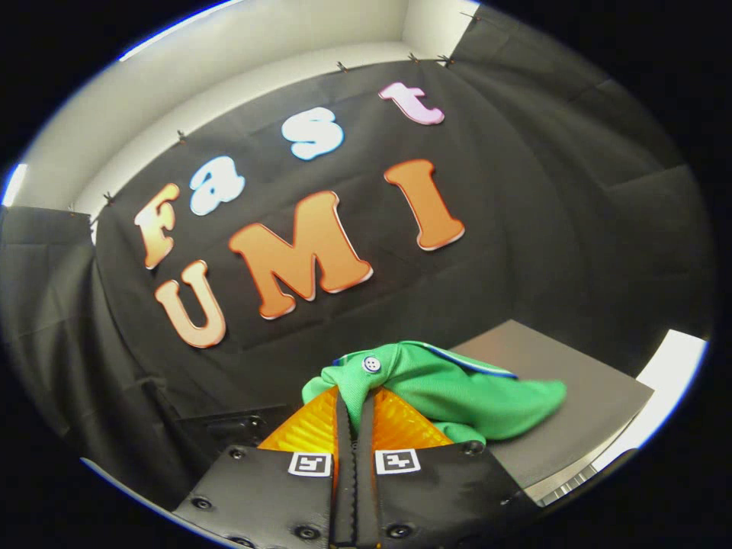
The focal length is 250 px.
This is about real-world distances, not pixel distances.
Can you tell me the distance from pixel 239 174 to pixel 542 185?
3.686 feet

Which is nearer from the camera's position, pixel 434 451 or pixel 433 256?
pixel 434 451

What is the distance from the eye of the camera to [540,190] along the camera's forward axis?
2.301 ft

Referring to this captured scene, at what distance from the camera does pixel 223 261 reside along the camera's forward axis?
72.7 cm

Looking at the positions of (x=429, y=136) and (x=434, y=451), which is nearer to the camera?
(x=434, y=451)

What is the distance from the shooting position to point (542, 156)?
71.0cm

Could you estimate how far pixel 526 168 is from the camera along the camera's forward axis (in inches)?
27.91

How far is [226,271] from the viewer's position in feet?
2.377

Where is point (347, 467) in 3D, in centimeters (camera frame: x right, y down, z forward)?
(-0.5, 7.2, 5.8)

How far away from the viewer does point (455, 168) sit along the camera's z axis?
2.343 ft

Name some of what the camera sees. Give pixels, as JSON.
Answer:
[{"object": "green garment", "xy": [462, 389]}]

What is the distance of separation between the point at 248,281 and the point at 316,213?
0.318 metres

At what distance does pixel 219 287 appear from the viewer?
2.369ft

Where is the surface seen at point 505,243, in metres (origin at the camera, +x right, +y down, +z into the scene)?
(0.432, -0.113, 0.687)

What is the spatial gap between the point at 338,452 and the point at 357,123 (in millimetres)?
977

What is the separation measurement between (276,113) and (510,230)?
1.034 meters

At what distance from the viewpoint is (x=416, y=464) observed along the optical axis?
53 mm
